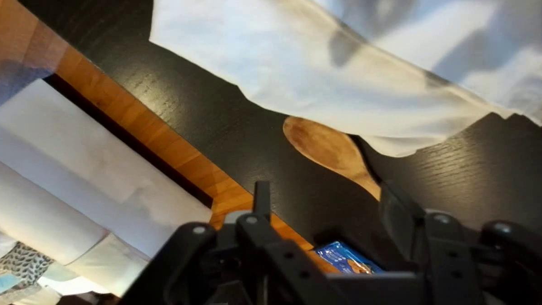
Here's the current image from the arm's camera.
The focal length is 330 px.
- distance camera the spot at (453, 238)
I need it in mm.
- 110 mm
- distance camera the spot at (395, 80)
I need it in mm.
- 215 mm
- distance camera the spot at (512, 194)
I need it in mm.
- 277 mm
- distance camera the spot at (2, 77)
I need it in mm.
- 1662 mm
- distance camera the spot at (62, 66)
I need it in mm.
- 1468 mm
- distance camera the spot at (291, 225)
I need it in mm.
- 415 mm
